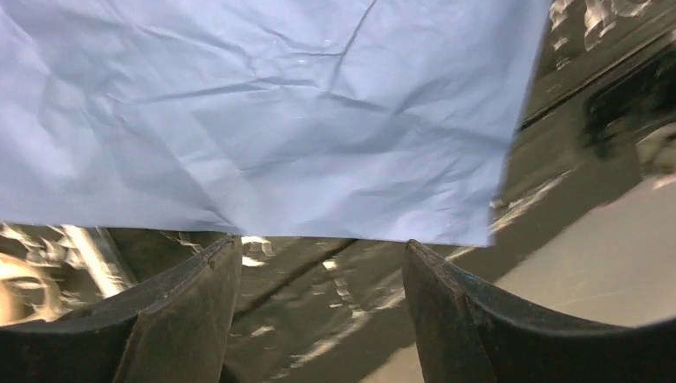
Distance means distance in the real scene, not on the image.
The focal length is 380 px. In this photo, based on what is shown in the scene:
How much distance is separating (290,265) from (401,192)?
110 mm

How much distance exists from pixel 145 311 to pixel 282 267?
230 mm

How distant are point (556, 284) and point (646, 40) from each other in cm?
26.7

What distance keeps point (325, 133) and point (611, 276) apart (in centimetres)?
38.1

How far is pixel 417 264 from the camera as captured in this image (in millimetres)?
126

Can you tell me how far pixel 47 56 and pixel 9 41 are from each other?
2.0cm

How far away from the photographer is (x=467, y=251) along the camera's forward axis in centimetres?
35.7

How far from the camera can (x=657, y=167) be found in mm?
429

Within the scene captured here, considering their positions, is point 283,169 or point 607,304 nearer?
point 283,169

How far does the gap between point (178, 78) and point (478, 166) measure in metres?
0.26

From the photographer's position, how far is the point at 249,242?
0.29 m

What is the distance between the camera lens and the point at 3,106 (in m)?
0.22

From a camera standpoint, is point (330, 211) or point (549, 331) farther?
point (330, 211)

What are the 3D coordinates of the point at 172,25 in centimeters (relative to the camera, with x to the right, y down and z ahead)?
(-10.8, -10.8, 24.3)

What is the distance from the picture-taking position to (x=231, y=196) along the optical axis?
0.27m

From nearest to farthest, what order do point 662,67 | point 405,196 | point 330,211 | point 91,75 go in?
point 91,75 < point 330,211 < point 405,196 < point 662,67

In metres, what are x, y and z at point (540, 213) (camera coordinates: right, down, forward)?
(0.203, 0.022, 0.383)

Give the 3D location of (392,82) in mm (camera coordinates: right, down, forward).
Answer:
(43, -86, 302)

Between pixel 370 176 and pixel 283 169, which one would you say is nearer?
pixel 283 169

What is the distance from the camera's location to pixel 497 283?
377 mm

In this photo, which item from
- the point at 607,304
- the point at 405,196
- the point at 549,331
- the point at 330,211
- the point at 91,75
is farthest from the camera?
the point at 607,304

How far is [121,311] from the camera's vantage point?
2.87 inches

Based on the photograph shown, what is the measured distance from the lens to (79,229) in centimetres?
24.1
